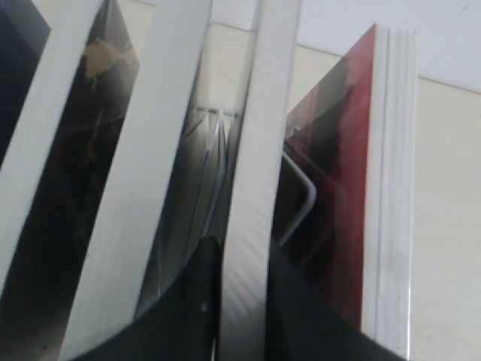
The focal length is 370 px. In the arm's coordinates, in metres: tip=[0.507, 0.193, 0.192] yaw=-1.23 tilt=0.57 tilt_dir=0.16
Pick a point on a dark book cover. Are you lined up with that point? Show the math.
Dark book cover: pixel (46, 268)
Going straight down, the gripper lands at: (237, 263)
Gap right in the image ≈ -0.060 m
Gap up in the image ≈ -0.002 m
Image right, in the arm's axes = (cos(yaw), sin(yaw)) = (cos(-1.23), sin(-1.23)) = (0.334, -0.942)
Image up, in the arm's axes = (-sin(yaw), cos(yaw)) = (0.942, 0.334)
Move = gap right · image right + gap up · image up = -0.060 · (0.334, -0.942) + (-0.002) · (0.942, 0.334) = (-0.022, 0.056) m
Target = tip + move = (0.507, 0.193) + (-0.022, 0.056) = (0.485, 0.249) m
Length of the move = √((-0.022)² + 0.056²) = 0.060 m
Lined up (within 0.02 m)? 0.060 ≥ 0.02, so no
